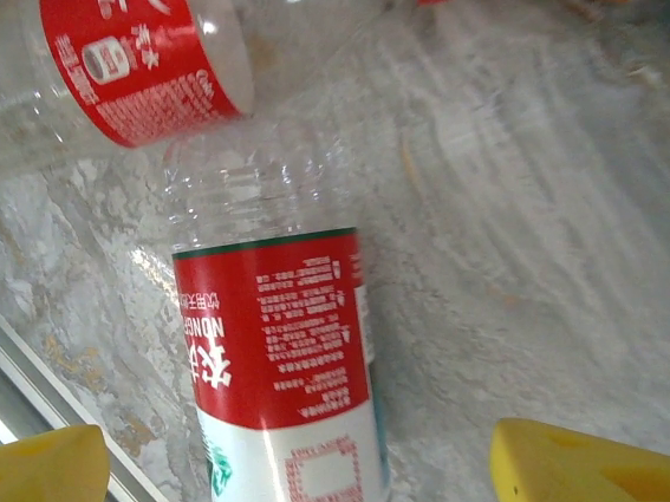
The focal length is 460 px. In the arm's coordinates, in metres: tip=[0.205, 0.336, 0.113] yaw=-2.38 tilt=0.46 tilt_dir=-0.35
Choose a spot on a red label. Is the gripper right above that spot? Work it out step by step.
Red label: at (270, 305)
Where the gripper would land: (326, 389)
Offset right in the image ≈ -0.015 m
Offset up in the image ≈ 0.025 m
Image right, in the arm's axes = (cos(yaw), sin(yaw)) = (cos(-2.38), sin(-2.38)) = (-0.724, -0.690)
Image up, in the arm's axes = (-sin(yaw), cos(yaw)) = (0.690, -0.724)
Move = offset right × image right + offset up × image up = -0.015 × (-0.724, -0.690) + 0.025 × (0.690, -0.724) = (0.028, -0.008) m
Goal = tip + move = (0.205, 0.336) + (0.028, -0.008) = (0.233, 0.328) m
Length of the move = √(0.028² + (-0.008)²) = 0.029 m
Lined up (within 0.02 m)? 0.029 ≥ 0.02, so no
